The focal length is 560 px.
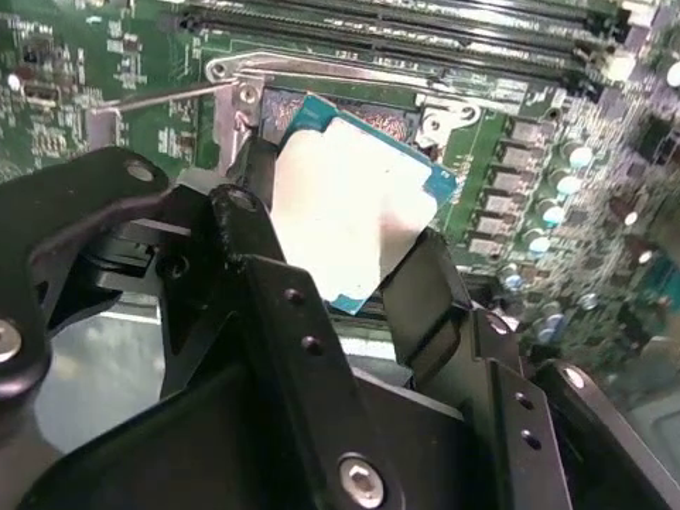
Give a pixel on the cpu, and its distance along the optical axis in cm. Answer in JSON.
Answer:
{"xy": [347, 206], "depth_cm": 14.4}

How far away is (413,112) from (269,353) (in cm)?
15.8

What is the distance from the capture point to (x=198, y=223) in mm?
109

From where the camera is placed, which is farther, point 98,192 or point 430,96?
point 430,96

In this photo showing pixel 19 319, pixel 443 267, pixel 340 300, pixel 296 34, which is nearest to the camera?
pixel 19 319

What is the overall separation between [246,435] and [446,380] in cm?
5.5

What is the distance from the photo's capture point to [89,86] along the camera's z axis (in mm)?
205

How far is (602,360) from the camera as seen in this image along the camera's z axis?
11.42 inches

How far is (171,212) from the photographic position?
107mm

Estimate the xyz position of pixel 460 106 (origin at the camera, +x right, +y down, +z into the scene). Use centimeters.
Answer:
(4.5, -5.6, 21.3)

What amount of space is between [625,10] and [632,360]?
0.161 meters

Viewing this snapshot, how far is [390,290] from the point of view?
0.509 feet

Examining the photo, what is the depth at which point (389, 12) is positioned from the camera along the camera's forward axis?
0.192 meters

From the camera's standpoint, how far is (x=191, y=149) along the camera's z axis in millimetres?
221

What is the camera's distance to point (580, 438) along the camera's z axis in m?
0.107

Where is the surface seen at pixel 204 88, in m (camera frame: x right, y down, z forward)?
(-0.051, -0.063, 0.206)

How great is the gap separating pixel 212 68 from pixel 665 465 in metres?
0.225

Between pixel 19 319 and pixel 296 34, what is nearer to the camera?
pixel 19 319
